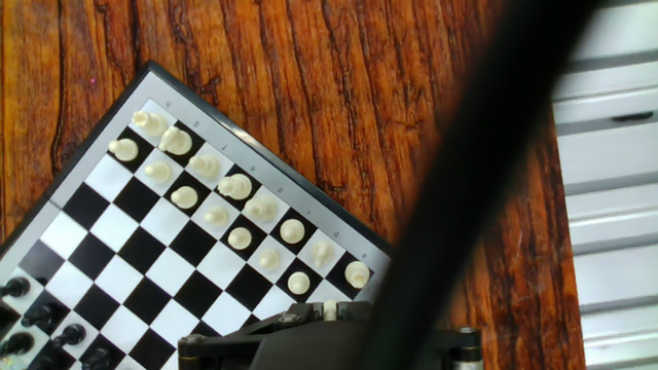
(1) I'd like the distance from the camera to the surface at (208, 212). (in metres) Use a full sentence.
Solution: In this image, the depth of the surface at (208, 212) is roughly 0.292 m.
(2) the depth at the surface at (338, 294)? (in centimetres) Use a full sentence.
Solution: Along the camera's viewing axis, the surface at (338, 294) is 29.5 cm out.
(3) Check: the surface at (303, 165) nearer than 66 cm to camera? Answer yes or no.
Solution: Yes
